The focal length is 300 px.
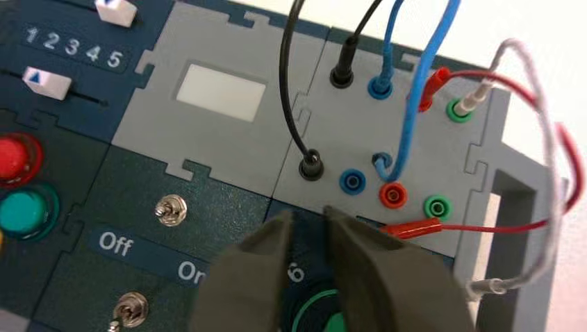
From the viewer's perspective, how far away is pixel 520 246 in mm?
151

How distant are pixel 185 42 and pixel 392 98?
128 mm

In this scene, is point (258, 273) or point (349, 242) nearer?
point (258, 273)

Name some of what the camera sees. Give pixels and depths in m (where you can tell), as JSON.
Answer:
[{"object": "black wire", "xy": [285, 83]}, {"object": "blue wire", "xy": [422, 76]}, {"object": "flat white window", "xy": [221, 93]}, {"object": "red wire", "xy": [577, 173]}, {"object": "handle", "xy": [531, 252], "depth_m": 0.150}, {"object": "green knob", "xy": [335, 323]}]

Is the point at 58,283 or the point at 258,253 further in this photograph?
the point at 58,283

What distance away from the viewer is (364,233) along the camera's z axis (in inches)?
4.12

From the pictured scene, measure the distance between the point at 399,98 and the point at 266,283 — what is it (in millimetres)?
134

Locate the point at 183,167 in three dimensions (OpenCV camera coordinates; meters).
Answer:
(-0.062, 0.001, 0.164)

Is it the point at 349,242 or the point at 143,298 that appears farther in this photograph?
the point at 143,298

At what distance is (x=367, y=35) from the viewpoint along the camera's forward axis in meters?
0.177

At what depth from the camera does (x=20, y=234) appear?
0.152 metres

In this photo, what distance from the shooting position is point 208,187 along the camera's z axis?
0.161m

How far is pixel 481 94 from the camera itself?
5.64 inches

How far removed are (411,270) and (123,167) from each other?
156 millimetres

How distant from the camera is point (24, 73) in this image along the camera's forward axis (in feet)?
0.584

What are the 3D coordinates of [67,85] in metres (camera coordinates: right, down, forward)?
(-0.133, -0.047, 0.170)

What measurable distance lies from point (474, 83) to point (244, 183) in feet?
0.464

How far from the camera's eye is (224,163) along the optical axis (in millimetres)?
164
